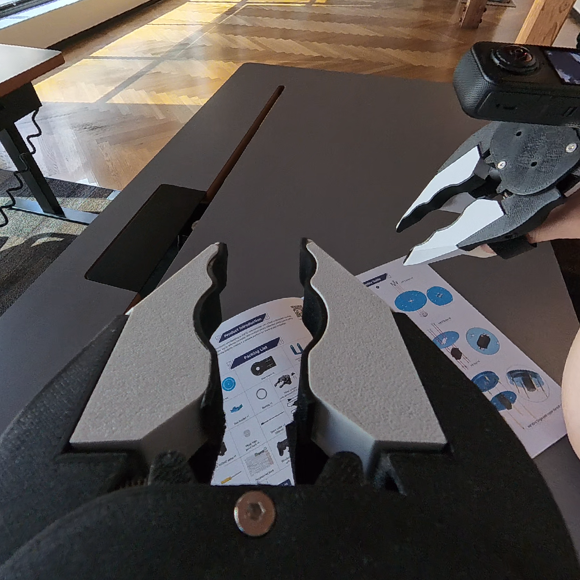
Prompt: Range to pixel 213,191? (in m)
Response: 0.653 m.

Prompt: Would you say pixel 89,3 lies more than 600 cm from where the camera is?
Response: No.

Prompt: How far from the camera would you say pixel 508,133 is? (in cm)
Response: 26.0 cm.

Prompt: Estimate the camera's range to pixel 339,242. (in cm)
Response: 57.0 cm.

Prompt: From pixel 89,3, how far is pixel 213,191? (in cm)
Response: 444.5 cm.

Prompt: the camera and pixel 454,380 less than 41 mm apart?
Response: No.

